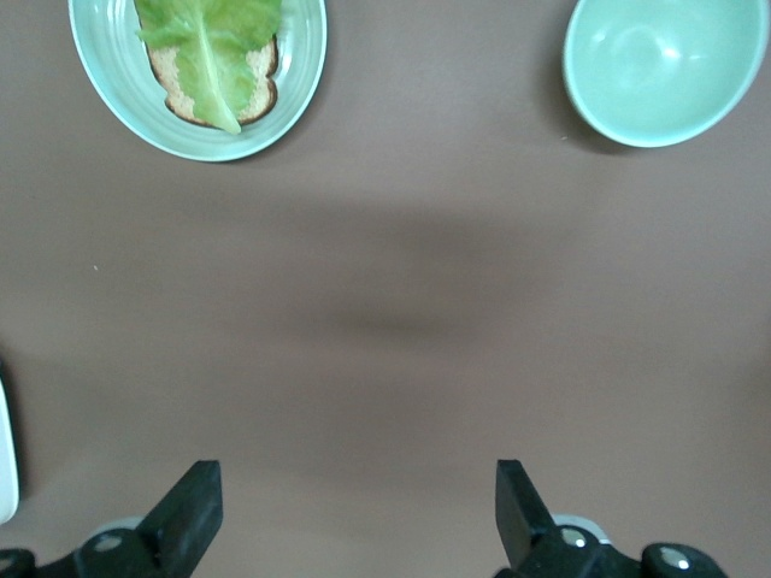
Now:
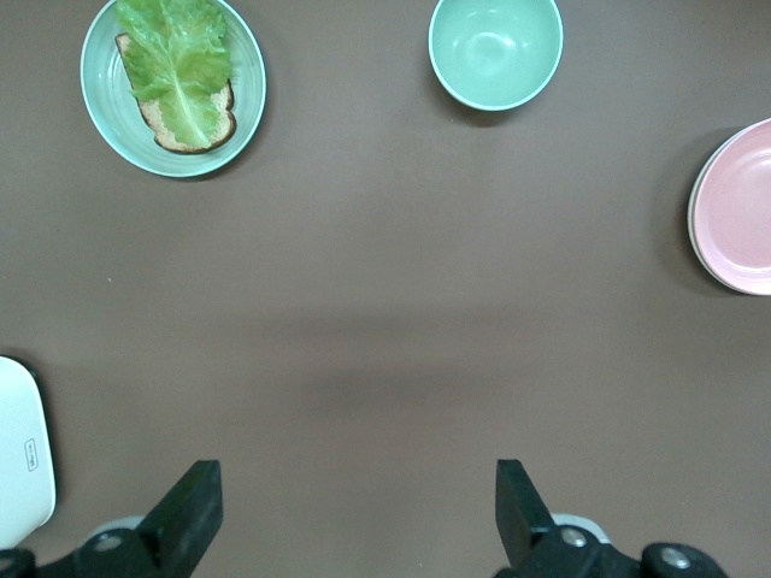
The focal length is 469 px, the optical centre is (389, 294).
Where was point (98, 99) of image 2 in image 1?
[91, 32]
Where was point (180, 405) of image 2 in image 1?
[169, 420]
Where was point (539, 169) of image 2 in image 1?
[659, 219]
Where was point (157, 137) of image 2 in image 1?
[169, 100]
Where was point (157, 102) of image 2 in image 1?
[173, 53]
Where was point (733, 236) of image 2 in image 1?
out of view
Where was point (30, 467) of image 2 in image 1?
out of view
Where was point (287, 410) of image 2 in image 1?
[294, 445]
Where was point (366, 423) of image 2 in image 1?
[383, 472]
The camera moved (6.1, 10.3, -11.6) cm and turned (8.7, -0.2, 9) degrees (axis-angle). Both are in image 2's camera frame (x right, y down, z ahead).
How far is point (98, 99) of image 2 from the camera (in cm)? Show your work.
Match in image 1: (91, 32)
Lens distortion: small
With the camera's turn undone = (91, 32) rotated by (-8.7, 0.2, -9) degrees = (82, 164)
Parallax in y = 164 - 99 = 65 px
Pixels from centre = 164 - 294 = -130 px
Depth = (focal length * move down - pixels from centre * move ahead) / parallax = (469 * 10.3 - (-130) * (-11.6)) / 65 = (4830.7 - 1508) / 65 = 3322.7 / 65 = 51.1 cm
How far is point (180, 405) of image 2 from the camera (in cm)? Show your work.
Match in image 1: (169, 420)
Lens distortion: small
With the camera's turn undone = (169, 420) rotated by (-8.7, 0.2, -9) degrees = (187, 535)
Parallax in y = 535 - 405 = 130 px
Pixels from centre = 535 - 294 = 241 px
Depth = (focal length * move down - pixels from centre * move ahead) / parallax = (469 * 10.3 - 241 * (-11.6)) / 130 = (4830.7 - (-2795.6)) / 130 = 7626.3 / 130 = 58.7 cm
